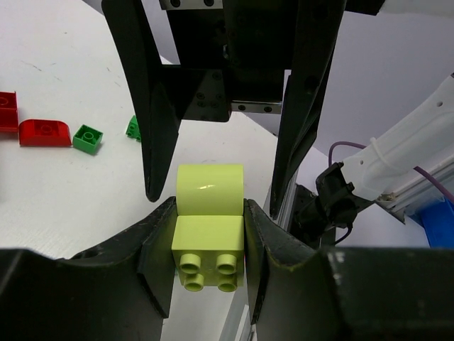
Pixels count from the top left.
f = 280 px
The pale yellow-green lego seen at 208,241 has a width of 3.0 cm.
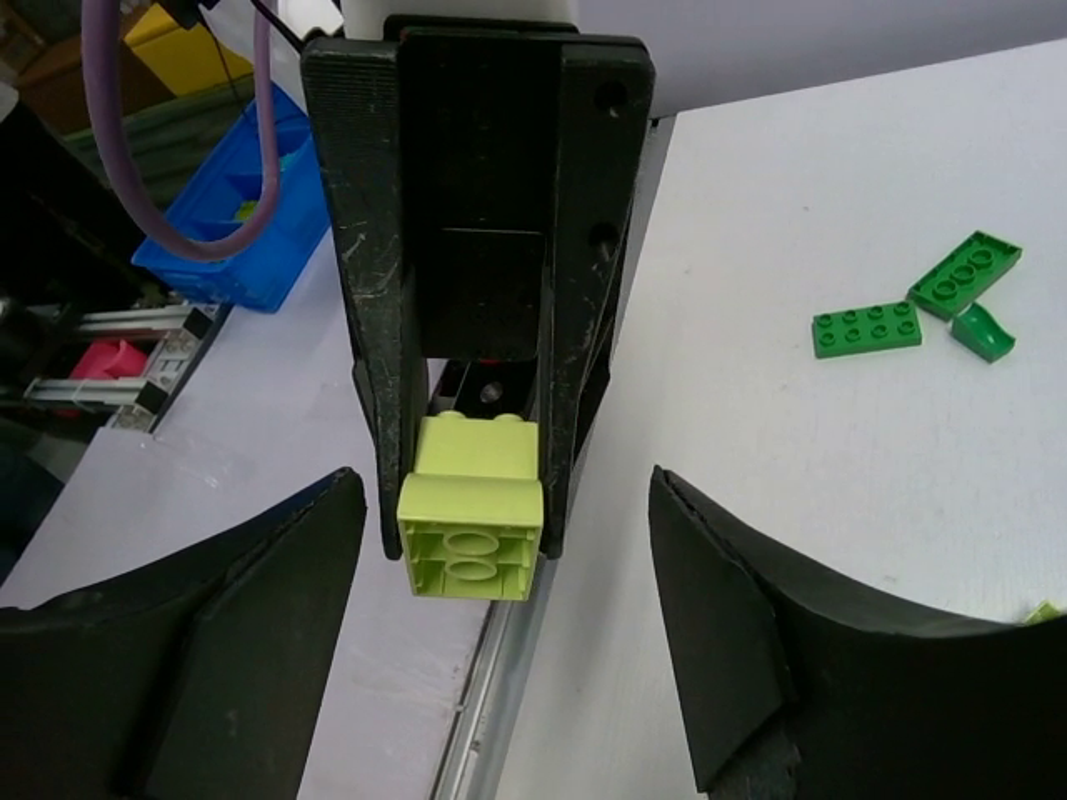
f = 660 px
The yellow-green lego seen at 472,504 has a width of 3.2 cm.
